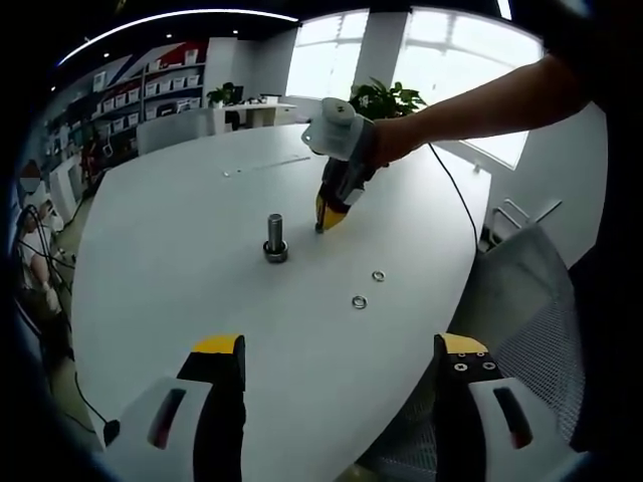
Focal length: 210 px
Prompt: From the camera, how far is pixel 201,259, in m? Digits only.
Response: 0.266

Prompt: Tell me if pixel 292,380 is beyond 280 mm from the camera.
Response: no

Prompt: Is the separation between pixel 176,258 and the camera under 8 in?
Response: no

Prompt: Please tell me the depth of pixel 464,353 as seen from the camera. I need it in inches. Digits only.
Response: 3.1

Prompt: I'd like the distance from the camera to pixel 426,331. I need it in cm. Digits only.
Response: 23.7

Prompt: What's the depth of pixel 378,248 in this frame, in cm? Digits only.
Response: 35.1

